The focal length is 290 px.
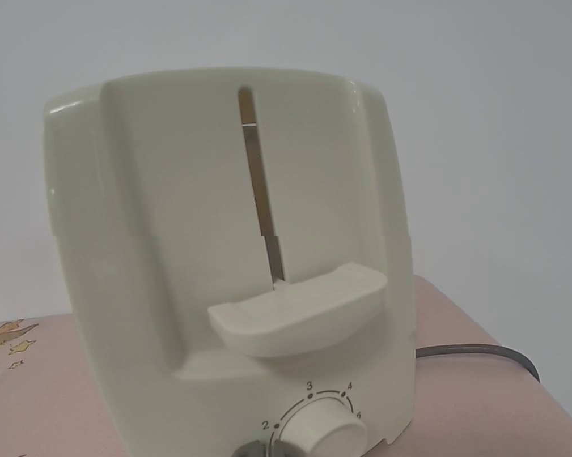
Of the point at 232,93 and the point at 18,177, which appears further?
the point at 18,177

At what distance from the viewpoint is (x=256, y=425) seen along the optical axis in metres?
0.08

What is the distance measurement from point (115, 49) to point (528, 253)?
24.09 inches

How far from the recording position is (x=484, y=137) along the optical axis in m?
0.32

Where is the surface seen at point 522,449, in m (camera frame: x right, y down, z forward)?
(0.117, 0.097, 0.091)

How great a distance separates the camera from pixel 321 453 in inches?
2.90

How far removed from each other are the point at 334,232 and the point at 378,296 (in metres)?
0.03

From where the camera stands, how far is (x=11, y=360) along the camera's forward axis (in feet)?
0.80

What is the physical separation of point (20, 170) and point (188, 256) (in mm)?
506

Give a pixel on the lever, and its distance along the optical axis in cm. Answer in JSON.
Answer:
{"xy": [299, 312], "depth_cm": 6.8}

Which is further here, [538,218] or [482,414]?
[538,218]

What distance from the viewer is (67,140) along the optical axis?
0.06 meters

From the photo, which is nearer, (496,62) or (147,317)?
(147,317)

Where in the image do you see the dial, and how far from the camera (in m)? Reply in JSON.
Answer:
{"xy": [323, 433], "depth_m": 0.074}

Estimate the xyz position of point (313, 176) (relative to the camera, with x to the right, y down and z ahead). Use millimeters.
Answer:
(9, -16, 92)

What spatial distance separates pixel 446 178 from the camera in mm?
336

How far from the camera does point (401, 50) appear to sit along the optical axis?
31.8cm

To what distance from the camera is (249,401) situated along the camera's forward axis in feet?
0.25
